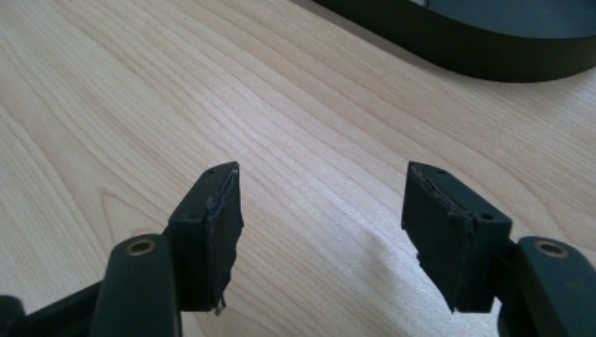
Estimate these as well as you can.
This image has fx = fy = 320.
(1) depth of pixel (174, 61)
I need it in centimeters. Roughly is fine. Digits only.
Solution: 20
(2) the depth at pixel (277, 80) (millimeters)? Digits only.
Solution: 182
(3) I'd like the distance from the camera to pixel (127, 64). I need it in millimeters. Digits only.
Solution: 198
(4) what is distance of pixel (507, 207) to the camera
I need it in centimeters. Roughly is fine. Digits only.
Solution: 14
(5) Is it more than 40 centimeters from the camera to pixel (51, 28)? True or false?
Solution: False.
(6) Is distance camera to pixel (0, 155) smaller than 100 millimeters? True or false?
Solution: False.
